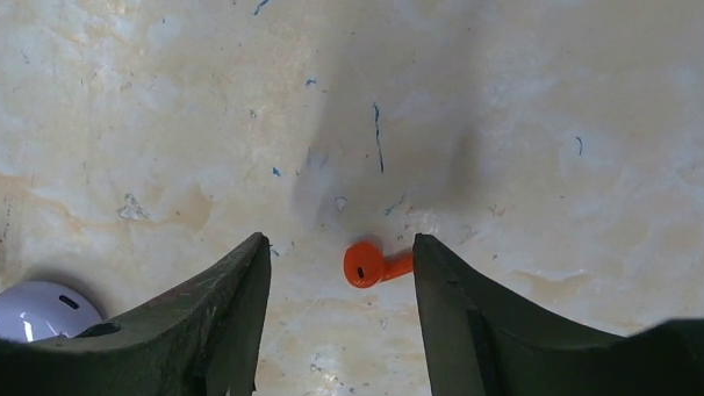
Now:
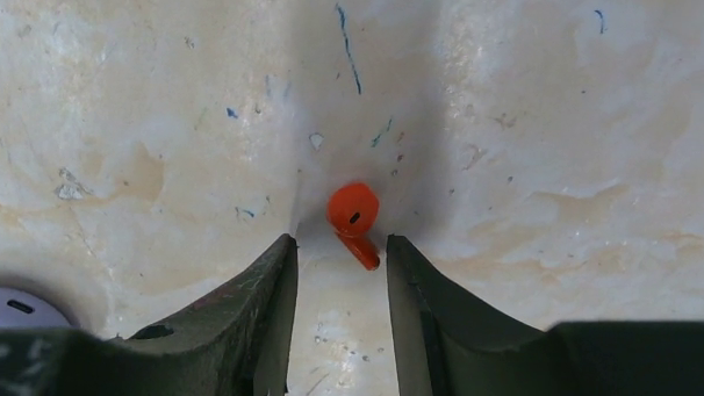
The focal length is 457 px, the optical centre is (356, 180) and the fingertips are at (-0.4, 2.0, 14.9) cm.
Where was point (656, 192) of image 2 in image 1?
[615, 285]
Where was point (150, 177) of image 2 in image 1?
[199, 211]
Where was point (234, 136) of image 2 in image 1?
[274, 190]
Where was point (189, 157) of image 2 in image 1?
[235, 200]
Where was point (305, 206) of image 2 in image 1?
[322, 254]
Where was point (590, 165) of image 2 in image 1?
[562, 255]
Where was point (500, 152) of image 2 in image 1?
[489, 234]
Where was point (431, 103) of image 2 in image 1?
[438, 188]
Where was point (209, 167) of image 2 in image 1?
[249, 211]
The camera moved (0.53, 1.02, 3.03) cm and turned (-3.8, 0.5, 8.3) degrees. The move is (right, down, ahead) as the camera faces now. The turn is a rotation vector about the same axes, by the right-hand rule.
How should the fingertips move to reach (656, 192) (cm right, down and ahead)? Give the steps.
In image 1: (615, 285)
Lens distortion: small
Corrected for the turn = (615, 285) rotated by (3.8, -0.5, -8.3) degrees = (617, 216)
Parallax in x = 617 - 656 = -39 px
Pixels from centre = 617 - 356 = 261 px
Depth = (focal length * move right - pixels from centre * move ahead) / parallax = (457 * 0.53 - 261 * 3.03) / (-39) = (242.21 - 790.83) / (-39) = -548.62 / (-39) = 14.1 cm
Right of the camera = (x - centre x) * depth / focal length = (656 - 356) * 14.1 / 457 = 9.3 cm
Down from the camera = (y - centre y) * depth / focal length = (192 - 180) * 14.1 / 457 = 0.4 cm
Offset = (right, down, depth) - fingertips = (9.3, 0.4, 14.1) - (-0.4, 2.0, 14.9) = (9.7, -1.6, -0.8) cm
Between the fingers? no
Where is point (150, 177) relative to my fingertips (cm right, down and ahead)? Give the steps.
In image 1: (199, 211)
Lens distortion: small
Corrected for the turn = (199, 211) rotated by (3.8, -0.5, -8.3) degrees = (199, 203)
Parallax in x = 199 - 150 = 49 px
Pixels from centre = 199 - 356 = -157 px
Depth = (focal length * move right - pixels from centre * move ahead) / parallax = (457 * 0.53 - (-157) * 3.03) / 49 = (242.21 - (-475.71)) / 49 = 717.92 / 49 = 14.7 cm
Right of the camera = (x - centre x) * depth / focal length = (150 - 356) * 14.7 / 457 = -6.6 cm
Down from the camera = (y - centre y) * depth / focal length = (177 - 180) * 14.7 / 457 = -0.1 cm
Offset = (right, down, depth) - fingertips = (-6.6, -0.1, 14.7) - (-0.4, 2.0, 14.9) = (-6.2, -2.1, -0.2) cm
Between the fingers? no
